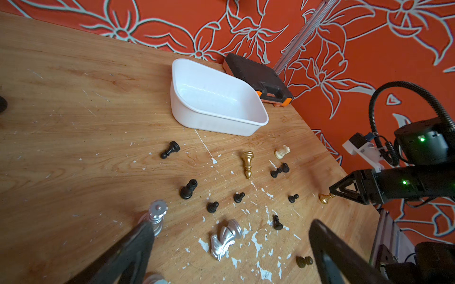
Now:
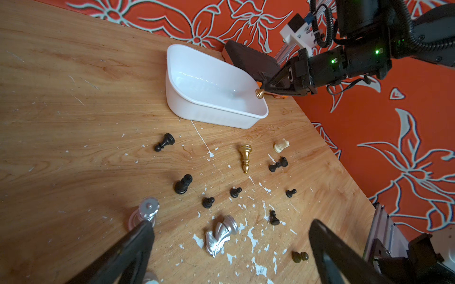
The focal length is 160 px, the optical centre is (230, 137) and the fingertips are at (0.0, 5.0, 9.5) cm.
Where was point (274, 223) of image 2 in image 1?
[277, 227]
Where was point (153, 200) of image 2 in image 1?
[161, 202]
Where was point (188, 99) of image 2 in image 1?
[192, 109]
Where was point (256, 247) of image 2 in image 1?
[261, 252]
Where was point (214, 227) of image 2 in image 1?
[219, 231]
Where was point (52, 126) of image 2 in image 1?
[67, 136]
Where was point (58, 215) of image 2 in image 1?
[72, 218]
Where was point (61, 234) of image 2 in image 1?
[75, 237]
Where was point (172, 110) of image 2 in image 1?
[177, 119]
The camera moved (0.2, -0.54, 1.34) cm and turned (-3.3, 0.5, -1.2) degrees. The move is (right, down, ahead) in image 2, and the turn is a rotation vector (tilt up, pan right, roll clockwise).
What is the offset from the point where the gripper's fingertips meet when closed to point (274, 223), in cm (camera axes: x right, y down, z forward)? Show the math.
In image 1: (277, 227)
Lens distortion: small
With the camera's turn undone = (277, 227) rotated by (3.3, -0.5, 1.2) degrees = (272, 216)
Disparity in y = 216 - 223 = -7 px, too small to triangulate
Depth: about 29.9 cm
Right of the camera: about 8.2 cm
Down from the camera: about 15.1 cm
From the fingertips = (right, down, depth) - fingertips = (8.2, 15.1, 29.9) - (0.0, 5.0, 9.5) = (8.2, 10.1, 20.4) cm
Would closing now pinch that exact spot? no
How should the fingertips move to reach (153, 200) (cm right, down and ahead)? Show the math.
In image 1: (161, 202)
Lens distortion: small
With the camera's turn undone = (161, 202) rotated by (3.3, -0.5, 1.2) degrees = (160, 190)
Disparity in y = 190 - 200 = -10 px
Pixels from centre = 190 - 137 = 53 px
Depth = (focal length * move down - pixels from centre * move ahead) / disparity = (160 * (-0.54) - 53 * 1.34) / (-10) = (-86.4 - 71.02) / (-10) = -157.42 / (-10) = 15.7 cm
Right of the camera: about -7.6 cm
Down from the camera: about 5.8 cm
From the fingertips = (right, down, depth) - fingertips = (-7.6, 5.8, 15.7) - (0.0, 5.0, 9.5) = (-7.6, 0.8, 6.2) cm
Would closing now pinch that exact spot? no
